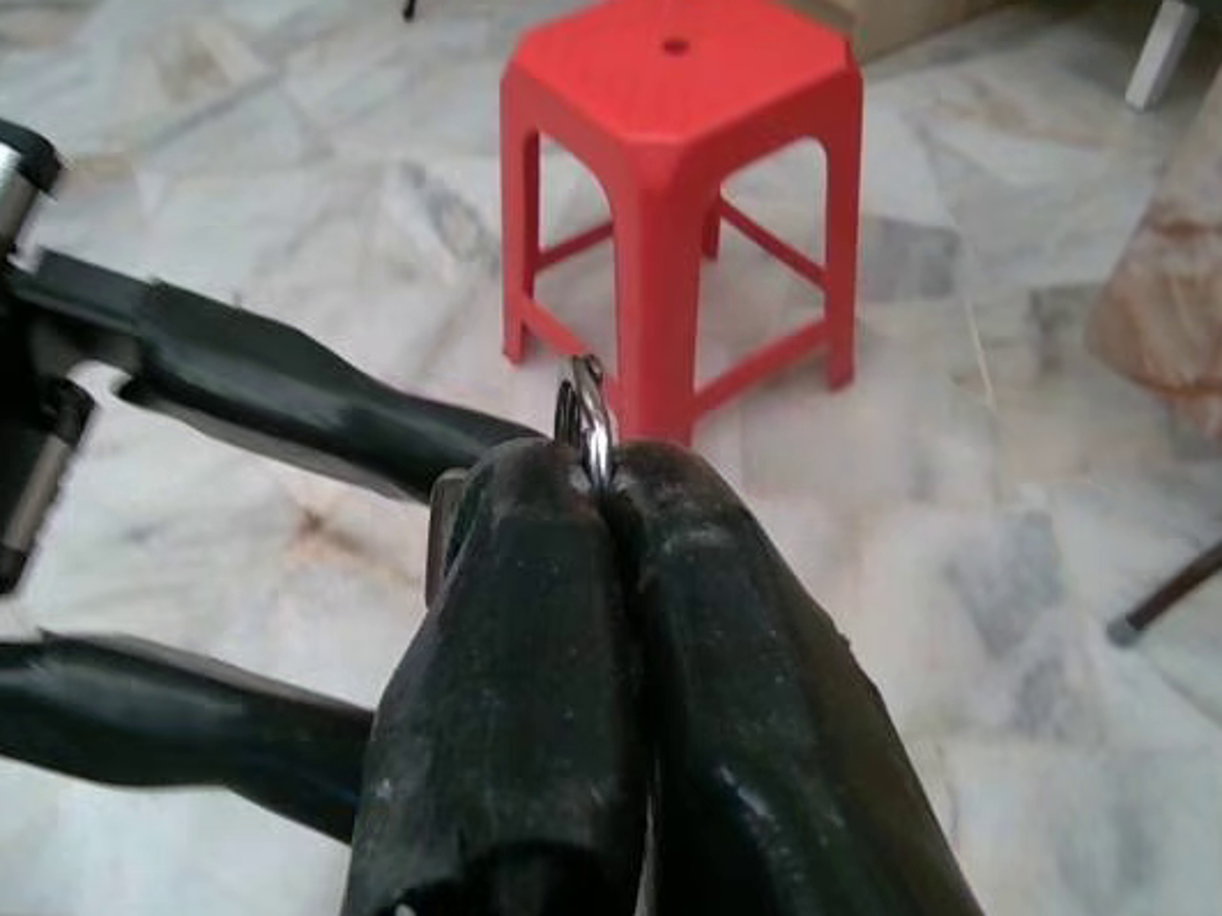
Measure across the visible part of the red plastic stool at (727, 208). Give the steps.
Physical size ≈ 36.7 cm
Endpoints: (505, 208), (857, 208)
Apparent size = 857 − 505 = 352 px
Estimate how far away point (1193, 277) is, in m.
0.725
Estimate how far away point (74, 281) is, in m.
0.133
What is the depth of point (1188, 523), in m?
0.953
